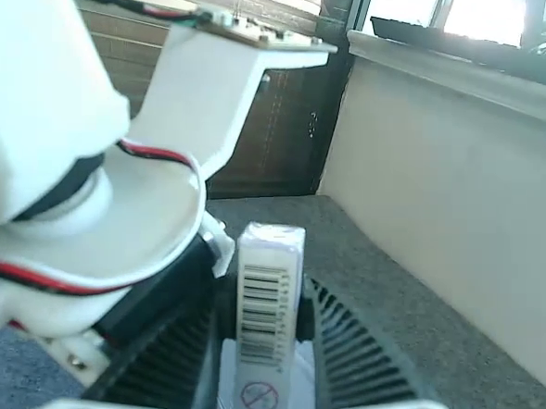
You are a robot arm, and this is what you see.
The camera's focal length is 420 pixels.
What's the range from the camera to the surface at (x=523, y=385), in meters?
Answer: About 0.41 m from the camera.
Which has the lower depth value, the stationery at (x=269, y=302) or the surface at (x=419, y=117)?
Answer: Looks like the stationery at (x=269, y=302).
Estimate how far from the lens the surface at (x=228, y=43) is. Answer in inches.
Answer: It's 5 in away.
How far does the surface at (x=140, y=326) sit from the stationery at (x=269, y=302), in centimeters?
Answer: Roughly 3 cm in a straight line.
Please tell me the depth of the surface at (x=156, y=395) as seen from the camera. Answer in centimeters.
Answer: That's 8 cm.
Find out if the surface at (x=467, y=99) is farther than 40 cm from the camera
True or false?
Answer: True.
